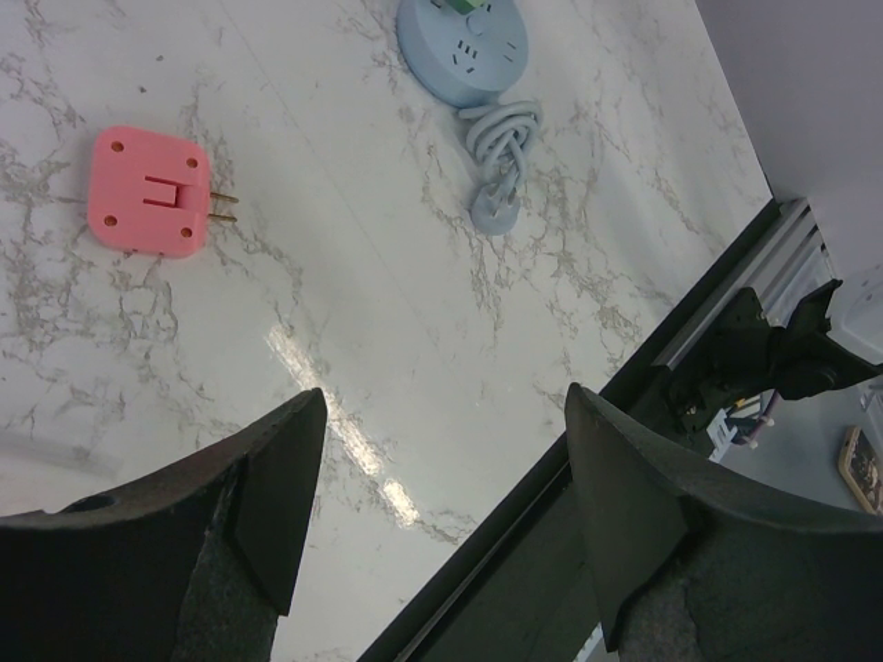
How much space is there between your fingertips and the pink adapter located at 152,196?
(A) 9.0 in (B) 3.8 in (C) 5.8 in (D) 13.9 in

(A)

